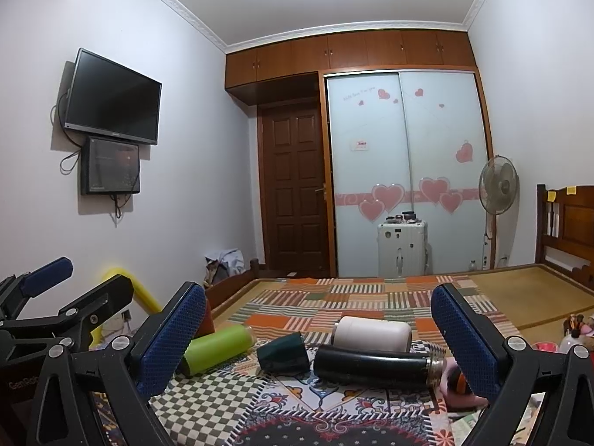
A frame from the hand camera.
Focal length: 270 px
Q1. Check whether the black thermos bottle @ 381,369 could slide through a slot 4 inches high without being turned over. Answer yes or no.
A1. yes

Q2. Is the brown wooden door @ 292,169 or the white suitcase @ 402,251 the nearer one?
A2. the white suitcase

